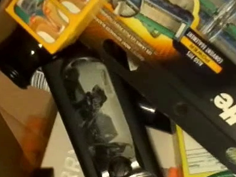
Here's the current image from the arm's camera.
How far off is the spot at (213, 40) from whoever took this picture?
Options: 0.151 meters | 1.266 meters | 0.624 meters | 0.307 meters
0.307 meters
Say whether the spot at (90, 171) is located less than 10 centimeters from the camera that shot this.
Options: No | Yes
No
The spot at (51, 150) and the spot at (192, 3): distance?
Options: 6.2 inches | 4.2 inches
6.2 inches
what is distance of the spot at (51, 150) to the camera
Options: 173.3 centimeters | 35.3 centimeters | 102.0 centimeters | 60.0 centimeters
35.3 centimeters
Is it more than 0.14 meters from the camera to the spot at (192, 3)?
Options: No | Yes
Yes
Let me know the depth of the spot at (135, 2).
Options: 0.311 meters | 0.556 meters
0.311 meters
